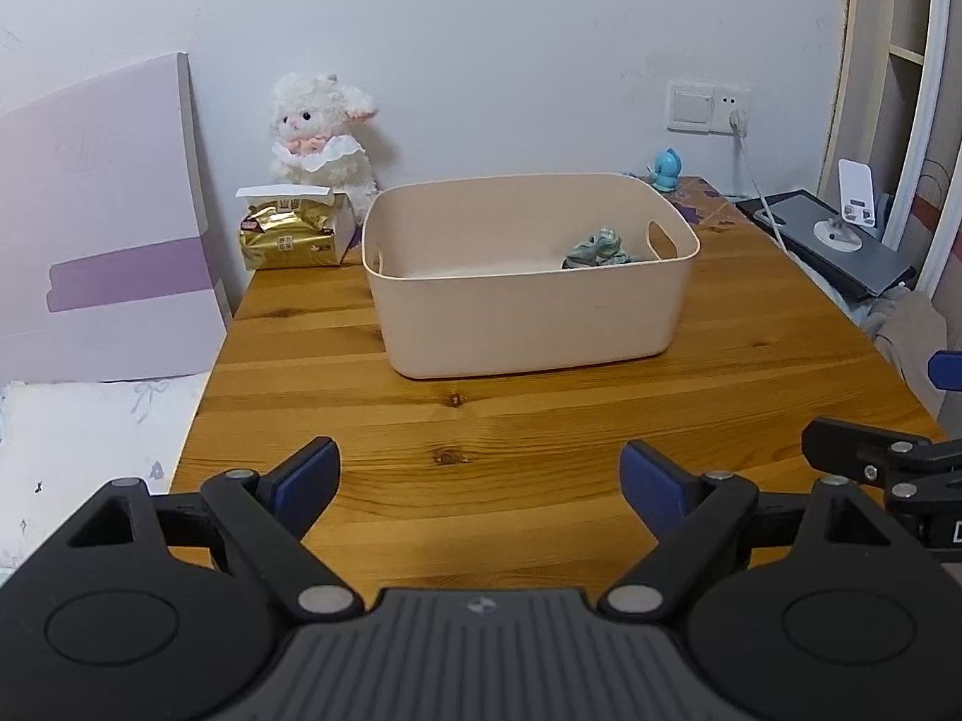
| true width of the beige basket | 260 millimeters |
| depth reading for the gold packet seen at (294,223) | 635 millimeters |
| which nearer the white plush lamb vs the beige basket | the beige basket |
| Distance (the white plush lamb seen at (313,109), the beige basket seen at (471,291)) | 427 millimeters |
